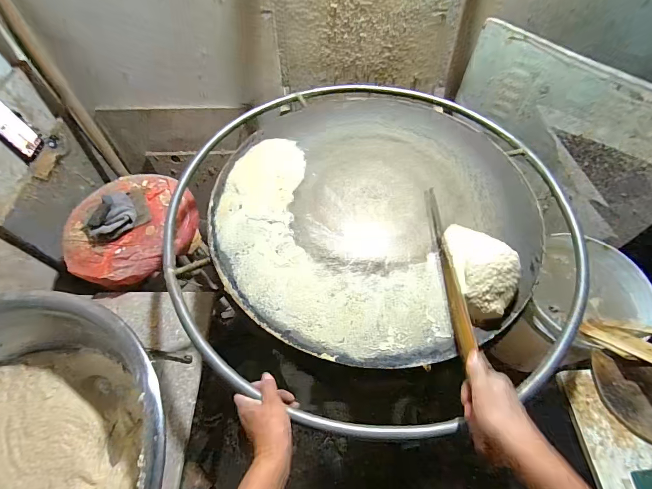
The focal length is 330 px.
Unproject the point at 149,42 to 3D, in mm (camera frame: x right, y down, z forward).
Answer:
(-500, -572, 943)

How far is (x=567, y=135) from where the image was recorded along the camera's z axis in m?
0.85

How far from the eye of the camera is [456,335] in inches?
20.02

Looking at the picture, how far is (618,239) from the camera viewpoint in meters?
0.88

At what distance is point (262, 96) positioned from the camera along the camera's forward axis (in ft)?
3.38

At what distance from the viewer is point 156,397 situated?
514 millimetres

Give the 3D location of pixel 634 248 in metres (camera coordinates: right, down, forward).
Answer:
(1.147, 0.016, 1.239)

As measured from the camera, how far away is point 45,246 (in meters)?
0.93

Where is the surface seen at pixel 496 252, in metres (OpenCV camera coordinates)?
(0.267, 0.012, 0.522)

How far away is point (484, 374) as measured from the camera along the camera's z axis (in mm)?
418

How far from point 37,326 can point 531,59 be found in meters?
1.28

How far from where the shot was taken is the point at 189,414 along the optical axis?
2.164 ft

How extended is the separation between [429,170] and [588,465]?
1.989ft

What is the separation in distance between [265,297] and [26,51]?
0.98 m

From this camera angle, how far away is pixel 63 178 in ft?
3.26

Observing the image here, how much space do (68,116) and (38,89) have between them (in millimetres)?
90

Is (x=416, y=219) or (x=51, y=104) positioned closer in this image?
(x=416, y=219)

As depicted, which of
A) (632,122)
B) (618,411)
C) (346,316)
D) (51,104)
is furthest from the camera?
(51,104)

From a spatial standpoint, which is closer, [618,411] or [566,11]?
[618,411]

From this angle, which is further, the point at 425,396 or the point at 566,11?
the point at 425,396

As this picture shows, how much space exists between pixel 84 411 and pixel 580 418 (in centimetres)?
93.2

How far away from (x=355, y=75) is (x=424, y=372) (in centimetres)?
101.8

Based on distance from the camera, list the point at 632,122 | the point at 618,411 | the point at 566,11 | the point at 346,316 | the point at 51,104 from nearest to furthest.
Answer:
the point at 346,316
the point at 618,411
the point at 632,122
the point at 566,11
the point at 51,104
